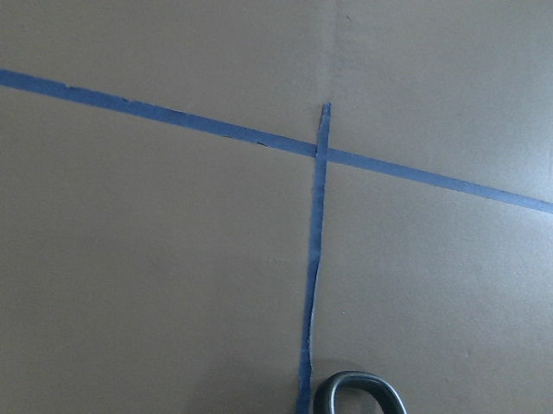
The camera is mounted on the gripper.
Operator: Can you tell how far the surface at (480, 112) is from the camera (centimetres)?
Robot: 36.3
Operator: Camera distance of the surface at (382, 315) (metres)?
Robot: 0.286
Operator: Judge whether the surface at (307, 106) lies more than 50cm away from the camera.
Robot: no
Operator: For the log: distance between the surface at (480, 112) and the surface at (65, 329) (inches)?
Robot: 14.4
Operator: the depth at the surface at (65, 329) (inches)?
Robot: 8.2
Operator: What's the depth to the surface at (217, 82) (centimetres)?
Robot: 26.7
